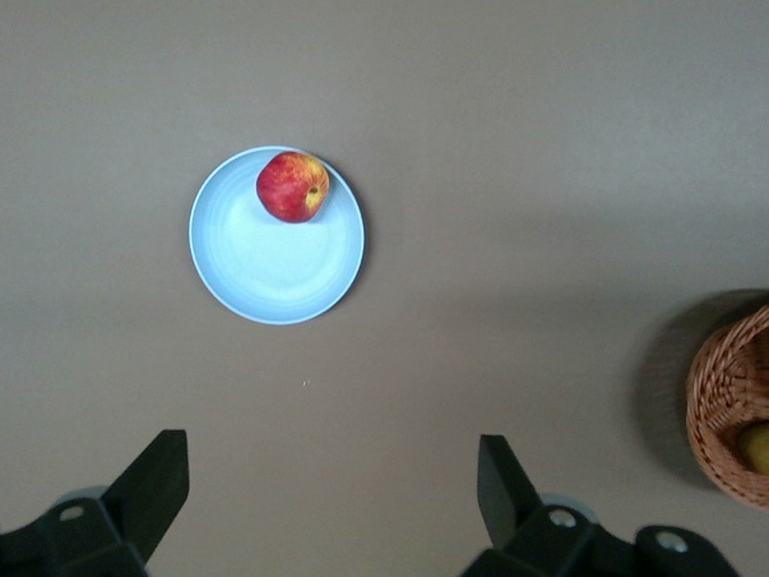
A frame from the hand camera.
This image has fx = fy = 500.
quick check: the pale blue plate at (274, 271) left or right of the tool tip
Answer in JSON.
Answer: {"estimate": "left"}
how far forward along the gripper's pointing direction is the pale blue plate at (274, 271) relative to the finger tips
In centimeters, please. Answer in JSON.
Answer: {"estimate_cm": 41.9}
